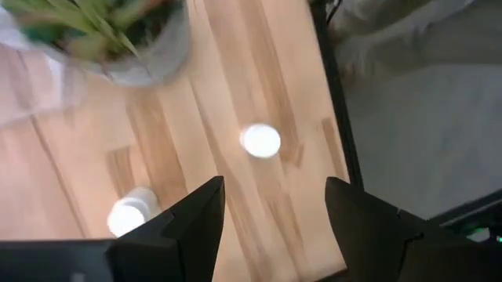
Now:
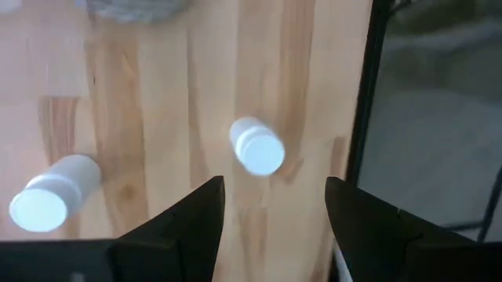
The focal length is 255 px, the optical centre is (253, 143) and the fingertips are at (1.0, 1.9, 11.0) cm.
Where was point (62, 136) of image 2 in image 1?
[124, 177]
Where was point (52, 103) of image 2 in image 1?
[114, 156]
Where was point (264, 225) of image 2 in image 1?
[292, 209]
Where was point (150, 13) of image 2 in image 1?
[162, 77]
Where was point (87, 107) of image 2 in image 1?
[136, 152]
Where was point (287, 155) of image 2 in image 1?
[289, 145]
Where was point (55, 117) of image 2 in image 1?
[117, 165]
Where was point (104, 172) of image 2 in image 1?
[158, 196]
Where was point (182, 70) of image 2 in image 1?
[193, 107]
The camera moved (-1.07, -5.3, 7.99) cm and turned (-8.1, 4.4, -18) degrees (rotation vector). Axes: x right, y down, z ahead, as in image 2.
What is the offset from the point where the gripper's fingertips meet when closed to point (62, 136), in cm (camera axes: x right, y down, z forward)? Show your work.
In image 1: (124, 177)
Lens distortion: small
Corrected for the turn = (124, 177) rotated by (8.1, -4.4, 18) degrees = (100, 96)
Shift in y = 96 - 136 = -40 px
Pixels from centre = 96 - 143 = -47 px
Depth = (focal length · move down - pixels from centre · move ahead) / shift = (255 · (-5.3) - (-47) · 7.99) / (-40) = (-1351.5 - (-375.53)) / (-40) = -975.97 / (-40) = 24.4 cm
Right of the camera ≈ -18.5 cm
Down from the camera ≈ -0.6 cm
Offset = (right, down, depth) - fingertips = (-18.5, -0.6, 24.4) - (1.0, 1.9, 11.0) = (-19.5, -2.5, 13.4) cm
Is that point where the fingertips would close? no
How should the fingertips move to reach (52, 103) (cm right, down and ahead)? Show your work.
In image 1: (114, 156)
Lens distortion: small
Corrected for the turn = (114, 156) rotated by (8.1, -4.4, 18) degrees = (94, 71)
Shift in x = 94 - 52 = 42 px
Pixels from centre = 94 - 253 = -159 px
Depth = (focal length · move right - pixels from centre · move ahead) / shift = (255 · (-1.07) - (-159) · 7.99) / 42 = (-272.85 - (-1270.41)) / 42 = 997.56 / 42 = 23.8 cm
Right of the camera ≈ -19.0 cm
Down from the camera ≈ -3.7 cm
Offset = (right, down, depth) - fingertips = (-19.0, -3.7, 23.8) - (1.0, 1.9, 11.0) = (-20.0, -5.6, 12.8) cm
Is that point where the fingertips would close? no
